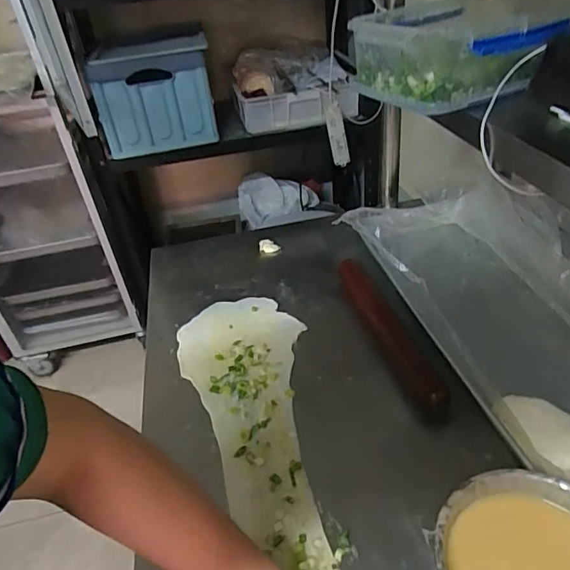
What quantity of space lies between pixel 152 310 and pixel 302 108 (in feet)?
3.520

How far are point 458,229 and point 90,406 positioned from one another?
74.3 centimetres

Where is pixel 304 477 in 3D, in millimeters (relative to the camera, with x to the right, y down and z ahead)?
(23, 225, 552)

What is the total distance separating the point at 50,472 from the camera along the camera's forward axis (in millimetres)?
336

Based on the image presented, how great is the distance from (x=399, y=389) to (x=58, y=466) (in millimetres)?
438

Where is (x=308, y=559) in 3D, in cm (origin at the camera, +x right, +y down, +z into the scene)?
(2.3, 27.6, 47.8)

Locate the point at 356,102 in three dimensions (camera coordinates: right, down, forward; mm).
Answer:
(244, -618, 1585)

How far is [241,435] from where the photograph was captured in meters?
0.602

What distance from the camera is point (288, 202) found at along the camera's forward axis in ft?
6.906

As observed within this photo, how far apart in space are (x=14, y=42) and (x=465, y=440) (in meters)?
2.343

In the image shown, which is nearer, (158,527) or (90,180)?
(158,527)

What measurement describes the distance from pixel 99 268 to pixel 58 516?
835 mm

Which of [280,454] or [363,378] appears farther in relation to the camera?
[363,378]

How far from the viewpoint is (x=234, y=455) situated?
58.6 cm

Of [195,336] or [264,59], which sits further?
[264,59]

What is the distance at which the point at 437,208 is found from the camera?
3.030ft

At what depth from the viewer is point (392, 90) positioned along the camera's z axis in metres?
0.676

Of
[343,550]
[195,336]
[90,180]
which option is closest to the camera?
[343,550]

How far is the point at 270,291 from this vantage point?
834 mm

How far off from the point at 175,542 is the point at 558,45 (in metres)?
0.657

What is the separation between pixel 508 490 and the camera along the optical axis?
452 millimetres

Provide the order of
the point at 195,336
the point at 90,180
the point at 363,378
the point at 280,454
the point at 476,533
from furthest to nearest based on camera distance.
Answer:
1. the point at 90,180
2. the point at 195,336
3. the point at 363,378
4. the point at 280,454
5. the point at 476,533

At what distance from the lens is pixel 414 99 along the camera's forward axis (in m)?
0.634
